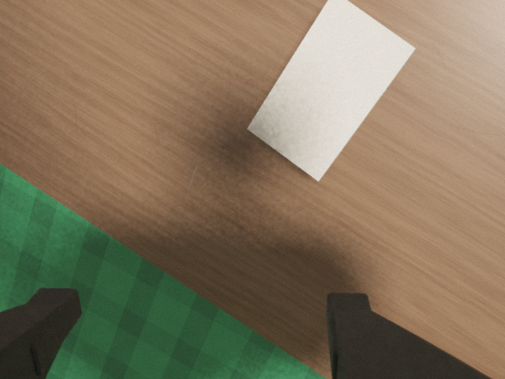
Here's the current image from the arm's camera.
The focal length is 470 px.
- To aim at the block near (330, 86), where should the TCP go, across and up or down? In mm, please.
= right by 33, up by 44
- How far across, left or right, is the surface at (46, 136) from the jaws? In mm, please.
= left by 84
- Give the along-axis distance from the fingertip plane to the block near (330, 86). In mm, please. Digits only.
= 51
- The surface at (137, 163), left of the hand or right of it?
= left
